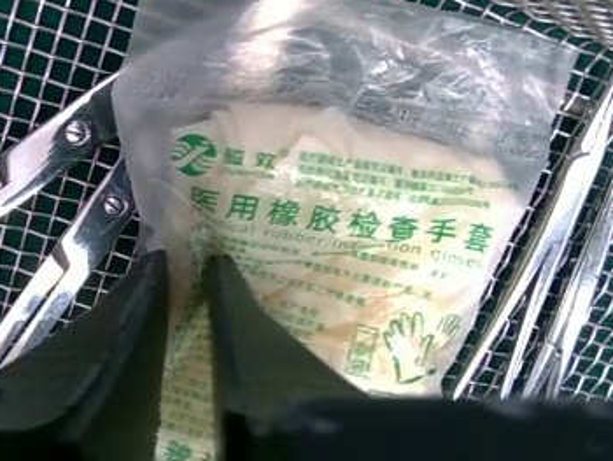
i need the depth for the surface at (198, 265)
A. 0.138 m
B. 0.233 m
A
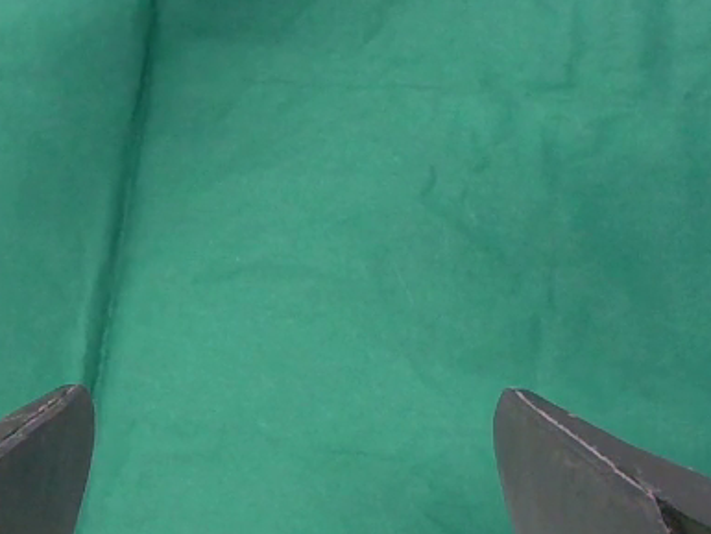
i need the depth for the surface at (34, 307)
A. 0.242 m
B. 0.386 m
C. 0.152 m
B
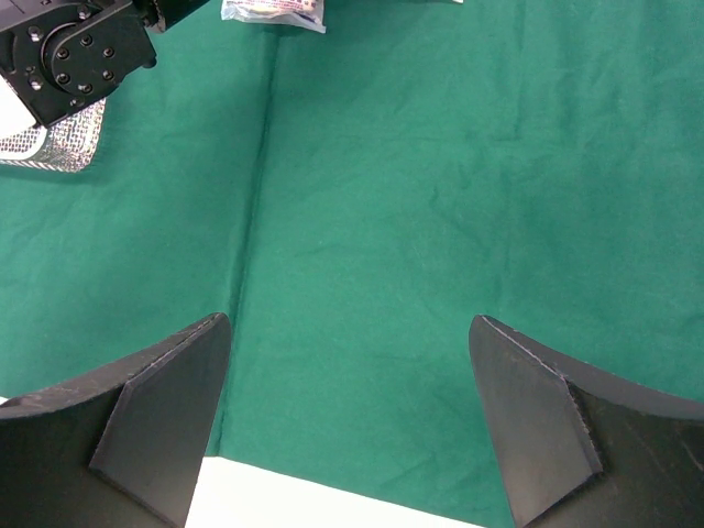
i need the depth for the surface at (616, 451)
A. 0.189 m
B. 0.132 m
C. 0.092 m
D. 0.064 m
D
